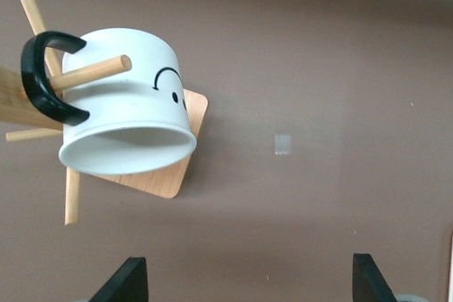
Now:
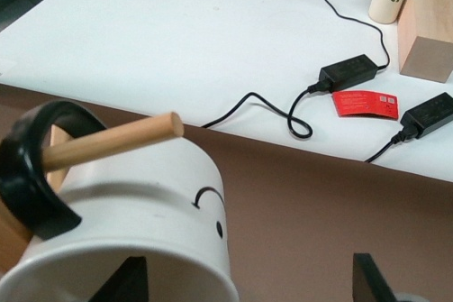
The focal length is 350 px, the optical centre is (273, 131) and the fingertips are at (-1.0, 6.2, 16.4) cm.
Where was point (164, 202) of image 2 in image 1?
[134, 92]
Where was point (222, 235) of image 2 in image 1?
[178, 101]
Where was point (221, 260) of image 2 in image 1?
[180, 119]
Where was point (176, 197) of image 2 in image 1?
[141, 87]
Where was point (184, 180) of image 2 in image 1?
[144, 71]
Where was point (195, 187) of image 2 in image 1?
[153, 73]
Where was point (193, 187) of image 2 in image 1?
[151, 74]
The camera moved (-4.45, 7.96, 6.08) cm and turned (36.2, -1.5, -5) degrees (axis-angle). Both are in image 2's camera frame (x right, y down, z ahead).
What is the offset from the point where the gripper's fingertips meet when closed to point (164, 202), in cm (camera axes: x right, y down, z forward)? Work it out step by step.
Same point in image 1: (134, 92)
Lens distortion: small
Corrected for the turn = (134, 92) rotated by (-36.2, 1.5, 5) degrees = (121, 316)
Shift in y = 316 − 202 = 114 px
Pixels from centre = 316 − 131 = 185 px
Depth = (focal length × move down − pixels from centre × move ahead) ÷ shift = (350 × 7.96 − 185 × 6.08) ÷ 114 = (2786 − 1124.8) ÷ 114 = 1661.2 ÷ 114 = 14.6 cm
Right of the camera = (x − centre x) × depth ÷ focal length = (164 − 273) × 14.6 ÷ 350 = -4.5 cm
Down from the camera = (y − centre y) × depth ÷ focal length = (202 − 131) × 14.6 ÷ 350 = 3.0 cm
From the fingertips = (right, down, depth) − fingertips = (-4.5, 3.0, 14.6) − (-1.0, 6.2, 16.4) = (-3.5, -3.2, -1.8) cm
Between the fingers? no
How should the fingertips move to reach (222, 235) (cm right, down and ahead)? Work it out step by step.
Same point in image 1: (178, 101)
Lens distortion: small
Corrected for the turn = (178, 101) rotated by (-36.2, 1.5, 5) degrees = (167, 333)
Shift in y = 333 − 235 = 98 px
Pixels from centre = 333 − 131 = 202 px
Depth = (focal length × move down − pixels from centre × move ahead) ÷ shift = (350 × 7.96 − 202 × 6.08) ÷ 98 = (2786 − 1228.16) ÷ 98 = 1557.84 ÷ 98 = 15.9 cm
Right of the camera = (x − centre x) × depth ÷ focal length = (222 − 273) × 15.9 ÷ 350 = -2.3 cm
Down from the camera = (y − centre y) × depth ÷ focal length = (235 − 131) × 15.9 ÷ 350 = 4.7 cm
From the fingertips = (right, down, depth) − fingertips = (-2.3, 4.7, 15.9) − (-1.0, 6.2, 16.4) = (-1.3, -1.5, -0.5) cm
Between the fingers? maybe
